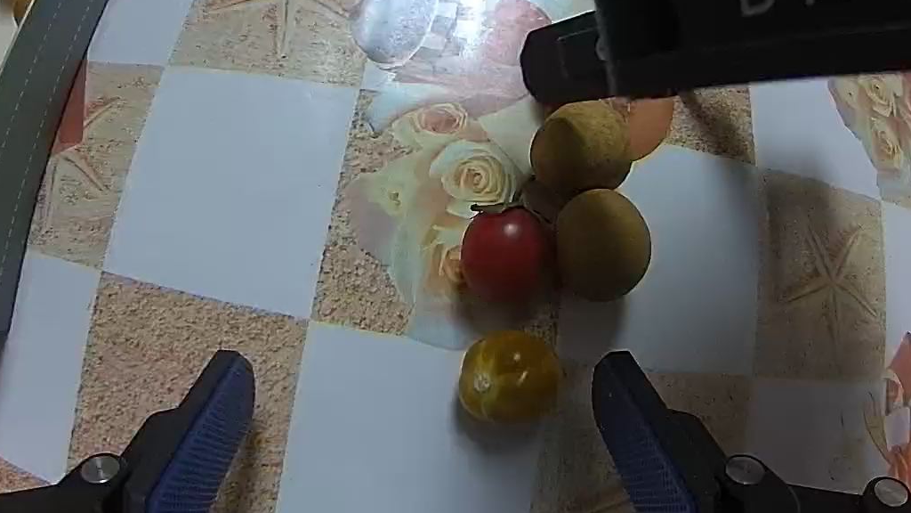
Compared to 31 millimetres, is the red tomato at (507, 244) wider? (Y/N)
=> N
